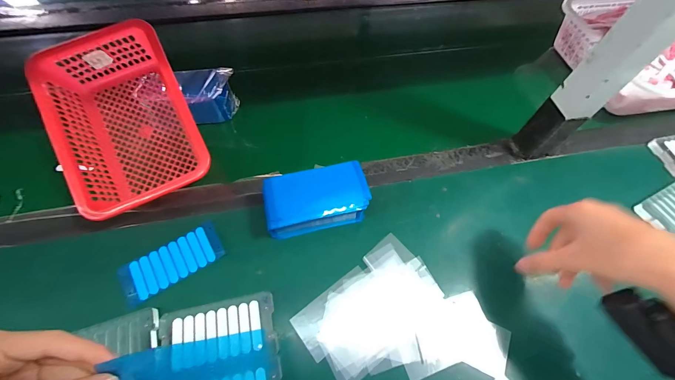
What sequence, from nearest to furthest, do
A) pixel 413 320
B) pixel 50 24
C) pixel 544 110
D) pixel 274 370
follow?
pixel 274 370 < pixel 413 320 < pixel 544 110 < pixel 50 24

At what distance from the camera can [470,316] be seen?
0.346 metres

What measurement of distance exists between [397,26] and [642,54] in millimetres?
431

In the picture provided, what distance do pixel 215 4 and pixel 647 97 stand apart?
773 millimetres

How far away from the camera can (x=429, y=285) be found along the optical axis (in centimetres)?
36.3

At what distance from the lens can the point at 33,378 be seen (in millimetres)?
219

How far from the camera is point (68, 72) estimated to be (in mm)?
374

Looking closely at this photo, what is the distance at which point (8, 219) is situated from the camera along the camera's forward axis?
1.185ft

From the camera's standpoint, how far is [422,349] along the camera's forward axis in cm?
33.2

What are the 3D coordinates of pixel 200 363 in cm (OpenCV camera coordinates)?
(-14.3, 18.1, 30.8)

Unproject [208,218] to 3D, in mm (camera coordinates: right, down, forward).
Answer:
(-172, 38, 395)

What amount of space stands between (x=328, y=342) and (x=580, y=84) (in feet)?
1.376

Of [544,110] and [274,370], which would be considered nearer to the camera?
[274,370]

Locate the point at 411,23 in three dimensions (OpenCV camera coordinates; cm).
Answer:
(15.7, -35.4, 62.9)

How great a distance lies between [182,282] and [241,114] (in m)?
0.274

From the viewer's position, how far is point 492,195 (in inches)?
16.73

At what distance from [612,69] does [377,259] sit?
0.330 metres

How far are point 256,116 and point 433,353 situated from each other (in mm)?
433

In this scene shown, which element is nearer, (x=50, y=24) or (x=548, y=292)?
(x=548, y=292)

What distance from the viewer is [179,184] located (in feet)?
1.142

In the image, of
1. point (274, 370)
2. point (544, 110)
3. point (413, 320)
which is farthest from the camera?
point (544, 110)

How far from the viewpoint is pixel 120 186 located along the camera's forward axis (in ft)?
1.272

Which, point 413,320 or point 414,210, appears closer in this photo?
point 413,320
